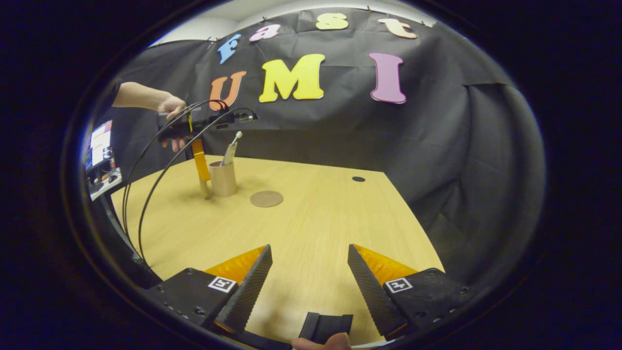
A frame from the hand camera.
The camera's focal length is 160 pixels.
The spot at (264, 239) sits 271 millimetres from the camera.
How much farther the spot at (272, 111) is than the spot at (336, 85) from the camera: 121 millimetres.
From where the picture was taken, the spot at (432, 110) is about 481 millimetres away.
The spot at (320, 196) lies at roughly 458 millimetres from the camera.
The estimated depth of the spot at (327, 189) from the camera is 505 millimetres.
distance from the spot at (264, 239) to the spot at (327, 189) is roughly 290 millimetres
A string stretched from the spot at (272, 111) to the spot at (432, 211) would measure 1015 millimetres.
